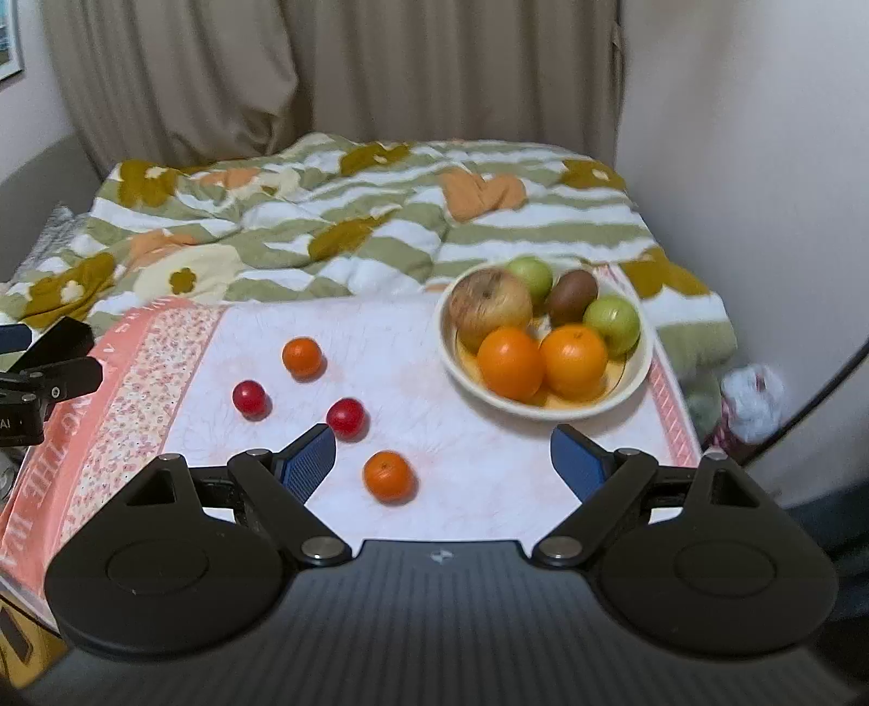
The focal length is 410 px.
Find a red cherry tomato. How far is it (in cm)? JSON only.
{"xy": [345, 415], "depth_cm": 30.8}
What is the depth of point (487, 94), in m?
1.253
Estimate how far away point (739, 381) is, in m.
0.640
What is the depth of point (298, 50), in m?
1.065
